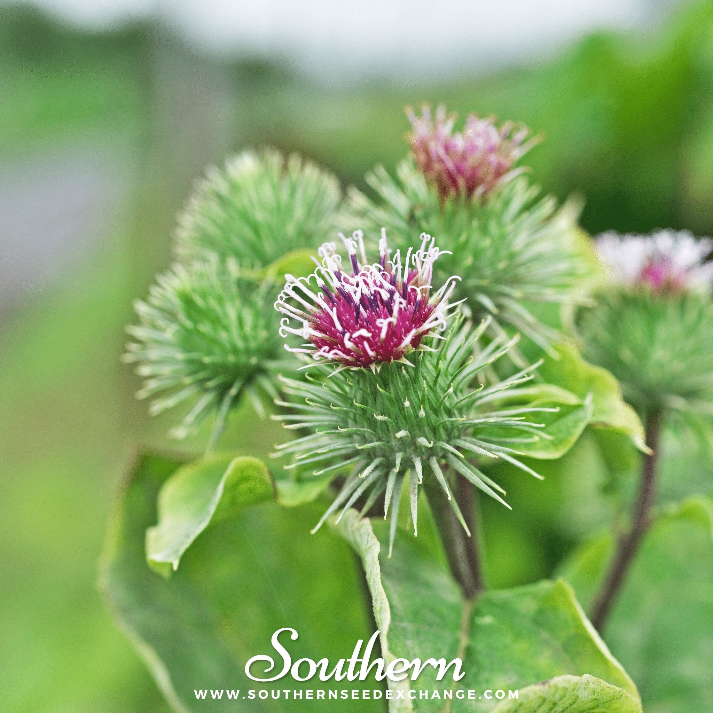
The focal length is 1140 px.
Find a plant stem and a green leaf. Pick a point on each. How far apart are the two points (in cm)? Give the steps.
Plant stem: at (636, 527), depth ≈ 14.9 cm
Green leaf: at (203, 502), depth ≈ 13.4 cm
Difference across the image ≈ 5.5 cm
Depth difference = 14.9 - 13.4 = 1.5 cm
Distance = √(difference across the image² + depth difference²) = √(5.5² + 1.5²) = 5.7 cm
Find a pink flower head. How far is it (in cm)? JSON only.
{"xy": [365, 304], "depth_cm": 12.2}
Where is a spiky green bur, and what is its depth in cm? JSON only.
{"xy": [408, 425], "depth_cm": 12.3}
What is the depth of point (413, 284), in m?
0.122
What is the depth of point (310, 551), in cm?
14.7
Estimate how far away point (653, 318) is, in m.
0.157
